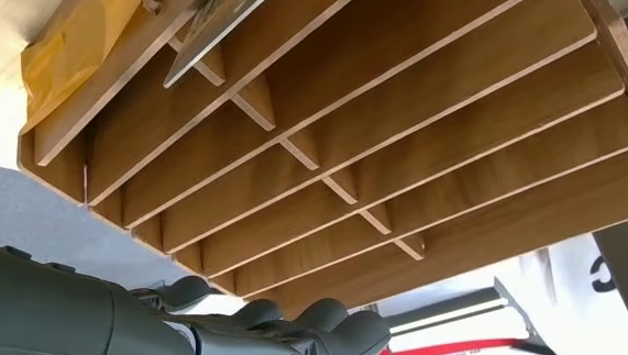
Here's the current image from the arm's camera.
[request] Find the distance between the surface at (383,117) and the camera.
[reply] That's 17.8 cm.
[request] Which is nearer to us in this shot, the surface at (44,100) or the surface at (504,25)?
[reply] The surface at (504,25), by the look of it.
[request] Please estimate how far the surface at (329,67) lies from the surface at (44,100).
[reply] Looks like 12.3 cm.
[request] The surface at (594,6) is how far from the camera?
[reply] Somewhere near 14.8 cm.
